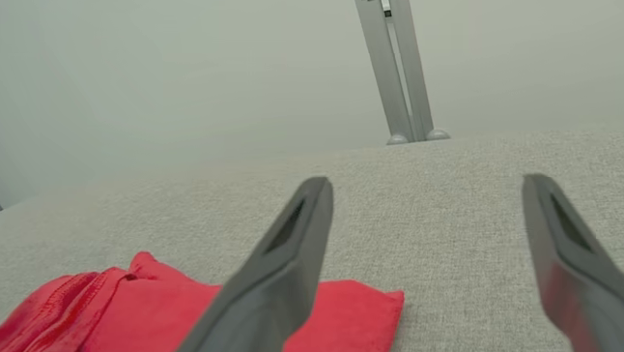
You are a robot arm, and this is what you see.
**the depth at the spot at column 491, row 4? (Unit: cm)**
64.3 cm from the camera.

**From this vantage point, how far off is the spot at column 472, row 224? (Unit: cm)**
The spot at column 472, row 224 sits about 31.8 cm away.

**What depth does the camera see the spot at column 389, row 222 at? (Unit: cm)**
Depth: 35.2 cm.

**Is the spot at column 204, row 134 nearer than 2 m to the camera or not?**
yes

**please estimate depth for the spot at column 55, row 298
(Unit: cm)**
Maybe 30.1 cm.

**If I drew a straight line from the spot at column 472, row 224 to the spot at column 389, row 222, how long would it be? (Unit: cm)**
It comes to 6.3 cm.

